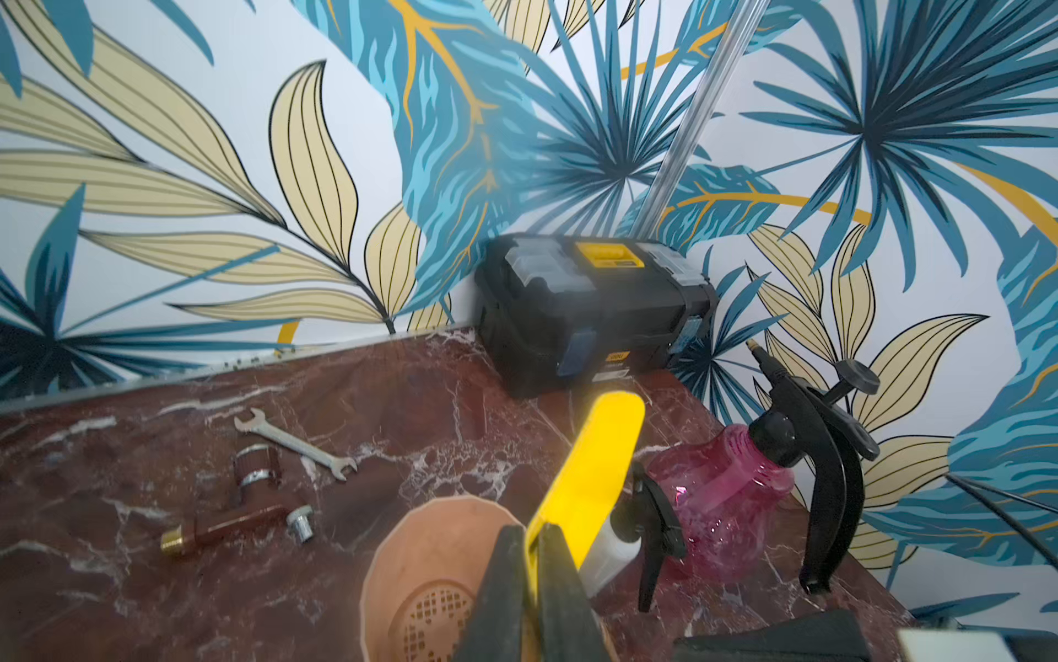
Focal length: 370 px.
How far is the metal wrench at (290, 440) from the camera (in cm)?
43.3
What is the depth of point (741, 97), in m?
0.65
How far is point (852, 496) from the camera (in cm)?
31.4
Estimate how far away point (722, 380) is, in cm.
74.9
